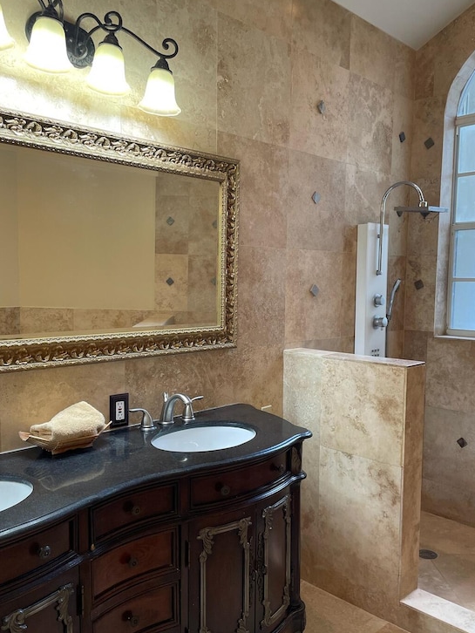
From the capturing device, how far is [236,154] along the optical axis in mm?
2375

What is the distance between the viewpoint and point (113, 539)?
57.0 inches

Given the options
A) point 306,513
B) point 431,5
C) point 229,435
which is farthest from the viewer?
point 431,5

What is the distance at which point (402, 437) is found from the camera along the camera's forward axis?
215 cm

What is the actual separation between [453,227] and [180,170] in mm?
2036

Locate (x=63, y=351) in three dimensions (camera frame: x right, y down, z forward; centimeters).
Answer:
(-61, 12, 181)

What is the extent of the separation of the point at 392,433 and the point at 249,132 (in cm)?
148

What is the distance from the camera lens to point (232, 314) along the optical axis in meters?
2.37

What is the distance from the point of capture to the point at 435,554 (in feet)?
9.30

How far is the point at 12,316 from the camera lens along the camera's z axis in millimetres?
1705

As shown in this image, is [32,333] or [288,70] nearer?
[32,333]

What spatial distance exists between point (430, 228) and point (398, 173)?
403 millimetres

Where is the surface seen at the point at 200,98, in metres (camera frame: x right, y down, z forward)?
(-0.16, -0.91, 2.22)

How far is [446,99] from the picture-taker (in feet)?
10.7

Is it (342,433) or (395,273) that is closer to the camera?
(342,433)

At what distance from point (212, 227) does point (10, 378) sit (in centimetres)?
104

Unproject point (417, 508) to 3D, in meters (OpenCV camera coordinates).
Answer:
(0.79, 0.85, 2.27)

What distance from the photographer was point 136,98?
6.57ft

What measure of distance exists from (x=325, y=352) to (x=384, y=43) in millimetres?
1954

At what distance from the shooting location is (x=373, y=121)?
3112mm

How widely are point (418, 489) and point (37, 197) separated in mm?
1926

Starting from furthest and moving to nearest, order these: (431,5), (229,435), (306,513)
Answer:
(431,5)
(306,513)
(229,435)

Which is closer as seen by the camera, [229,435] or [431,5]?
[229,435]
